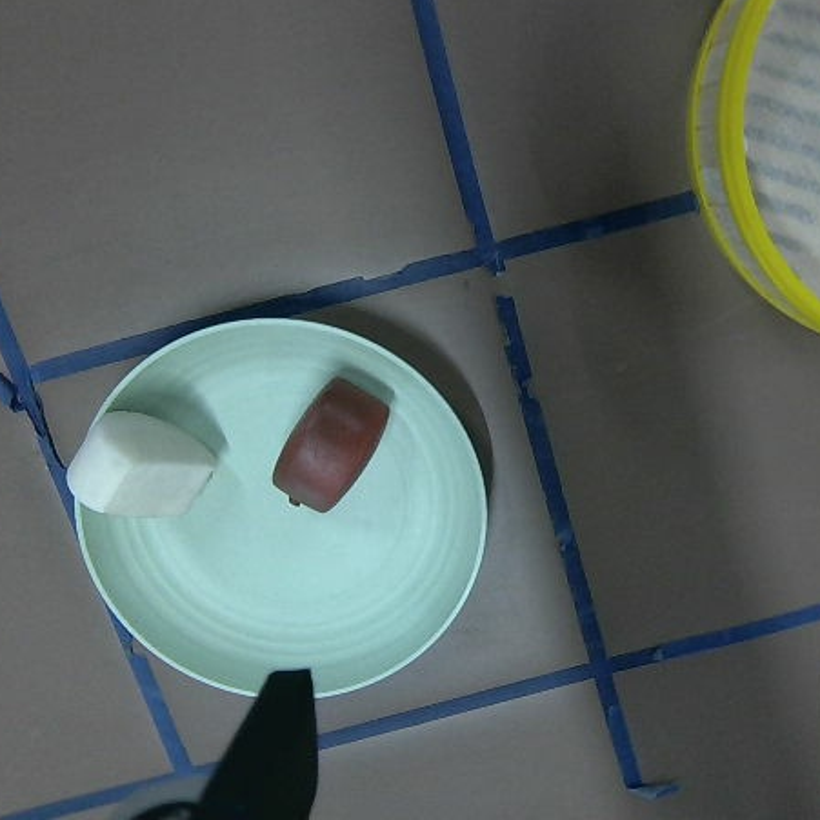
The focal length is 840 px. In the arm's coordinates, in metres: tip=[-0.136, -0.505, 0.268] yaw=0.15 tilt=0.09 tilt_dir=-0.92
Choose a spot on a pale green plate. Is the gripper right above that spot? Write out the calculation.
Pale green plate: at (244, 588)
Where the gripper would land: (506, 398)
Offset right in the picture ≈ -0.139 m
Offset up in the picture ≈ -0.097 m
Picture right, in the arm's axes = (cos(yaw), sin(yaw)) = (cos(0.15), sin(0.15)) = (0.989, 0.149)
Picture up, in the arm's axes = (-sin(yaw), cos(yaw)) = (-0.149, 0.989)
Move = offset right × picture right + offset up × picture up = -0.139 × (0.989, 0.149) + (-0.097) × (-0.149, 0.989) = (-0.123, -0.117) m
Goal = tip + move = (-0.136, -0.505) + (-0.123, -0.117) = (-0.259, -0.622) m
Distance to move = √((-0.123)² + (-0.117)²) = 0.170 m
Lined up (within 0.02 m)? 0.170 ≥ 0.02, so no
